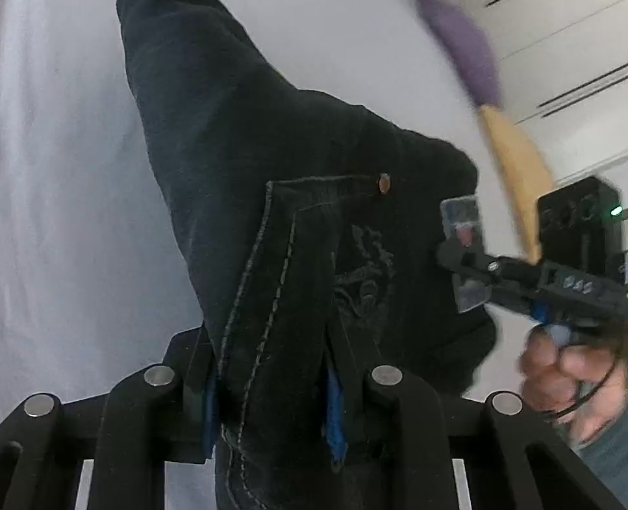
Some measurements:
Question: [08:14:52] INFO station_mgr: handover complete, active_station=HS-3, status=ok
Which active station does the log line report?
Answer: HS-3

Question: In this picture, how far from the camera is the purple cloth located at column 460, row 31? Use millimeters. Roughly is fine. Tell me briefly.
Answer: Close to 851 mm.

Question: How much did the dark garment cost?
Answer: Can't tell from a photo.

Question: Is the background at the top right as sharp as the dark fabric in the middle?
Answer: No, the top right background looks blurrier than the dark fabric.

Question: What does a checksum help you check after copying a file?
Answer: It helps you check that the copy's data wasn't corrupted or changed.

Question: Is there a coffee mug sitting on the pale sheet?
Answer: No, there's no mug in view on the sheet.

